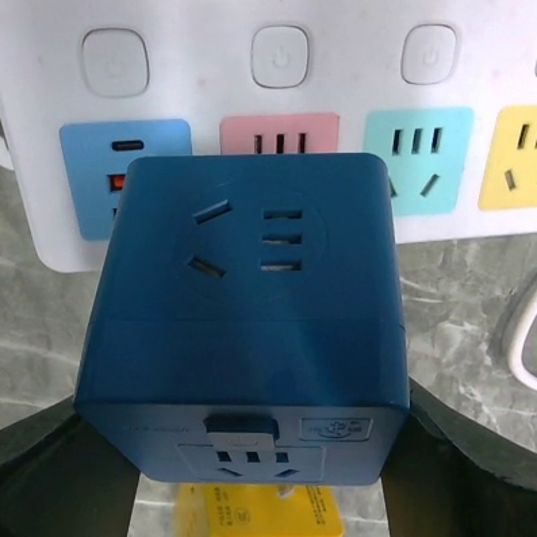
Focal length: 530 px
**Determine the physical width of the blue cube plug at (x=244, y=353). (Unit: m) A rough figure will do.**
Close to 0.06 meters.

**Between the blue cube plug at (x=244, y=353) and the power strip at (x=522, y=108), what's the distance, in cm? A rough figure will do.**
12 centimeters

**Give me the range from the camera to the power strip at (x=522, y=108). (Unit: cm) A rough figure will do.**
The camera is 16 centimeters from the power strip at (x=522, y=108).

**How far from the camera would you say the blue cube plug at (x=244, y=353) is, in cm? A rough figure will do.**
10 centimeters, roughly.

